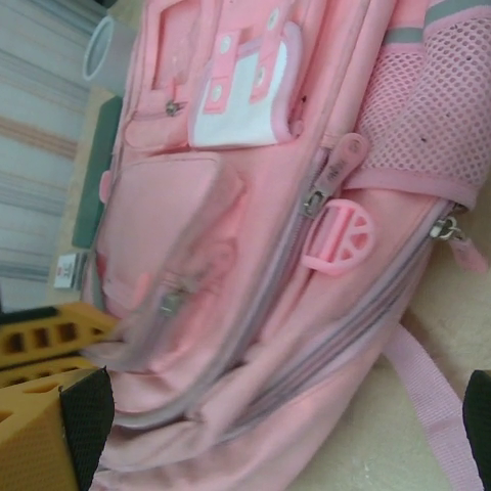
Along the line the hand is pointing, how far ahead of the fingertips does the strap near 425,394 lie in cm? Answer: 7.3
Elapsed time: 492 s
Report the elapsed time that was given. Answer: The elapsed time is 492 s.
Estimate how far the strap near 425,394 sits to the left or right of the gripper tips. Give it in cm. Answer: right: 6.5
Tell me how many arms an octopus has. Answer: An octopus has eight arms.
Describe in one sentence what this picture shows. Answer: A pink backpack with zippered pockets and mesh side pockets lies on a pale surface, with yellow and black gripper parts at the edges of the view.
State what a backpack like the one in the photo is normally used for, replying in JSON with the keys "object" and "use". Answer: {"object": "backpack", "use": "carrying belongings such as books and supplies on the back"}
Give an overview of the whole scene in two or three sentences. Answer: A large pink backpack fills most of the view, lying on a light-coloured surface with its zips, mesh pocket and a pale pink strap visible. Yellow and black gripper parts reach in from the lower left, and a dark piece shows at the right edge. Behind the bag are a dark green object, a whitish cylindrical object and pale striped material.
